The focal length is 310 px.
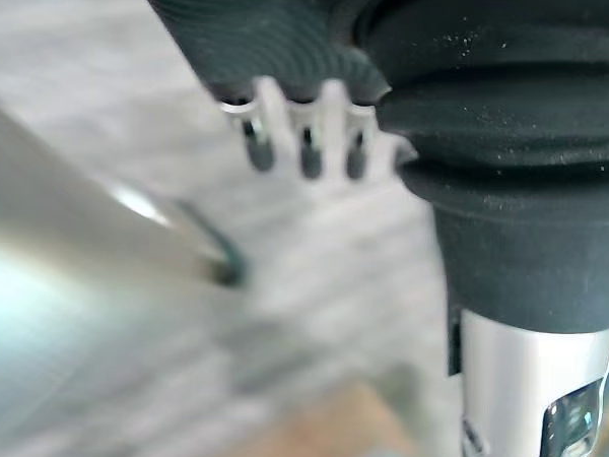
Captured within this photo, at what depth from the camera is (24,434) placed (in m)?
0.474

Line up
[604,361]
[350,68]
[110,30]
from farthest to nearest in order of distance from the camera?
[110,30] > [350,68] > [604,361]

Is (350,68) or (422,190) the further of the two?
(350,68)

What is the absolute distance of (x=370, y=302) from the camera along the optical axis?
61.8 centimetres

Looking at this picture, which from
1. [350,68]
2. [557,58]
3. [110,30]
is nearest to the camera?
[557,58]

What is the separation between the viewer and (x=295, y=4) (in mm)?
82

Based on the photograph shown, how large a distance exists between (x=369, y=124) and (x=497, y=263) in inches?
4.49

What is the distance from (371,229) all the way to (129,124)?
0.456 metres

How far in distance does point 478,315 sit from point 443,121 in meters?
0.051

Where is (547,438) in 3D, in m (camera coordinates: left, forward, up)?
(-0.064, 0.076, -0.055)

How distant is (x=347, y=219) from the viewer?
60.0 cm

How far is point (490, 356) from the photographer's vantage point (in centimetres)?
7.9

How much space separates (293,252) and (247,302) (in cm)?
12.2

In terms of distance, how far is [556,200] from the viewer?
0.054 metres

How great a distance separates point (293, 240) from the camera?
57.4 centimetres

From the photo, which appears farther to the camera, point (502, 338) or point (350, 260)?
point (350, 260)

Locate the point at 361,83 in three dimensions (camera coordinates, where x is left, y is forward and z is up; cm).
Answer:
(-2.2, 11.6, 5.4)

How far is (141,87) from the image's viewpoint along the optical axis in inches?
20.02

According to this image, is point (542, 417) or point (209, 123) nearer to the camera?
point (542, 417)

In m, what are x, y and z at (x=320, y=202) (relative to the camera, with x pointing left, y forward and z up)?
(-0.031, 0.585, 0.049)

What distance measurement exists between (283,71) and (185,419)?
1.993 ft

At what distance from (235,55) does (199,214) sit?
1.497 feet

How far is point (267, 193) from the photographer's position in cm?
56.0
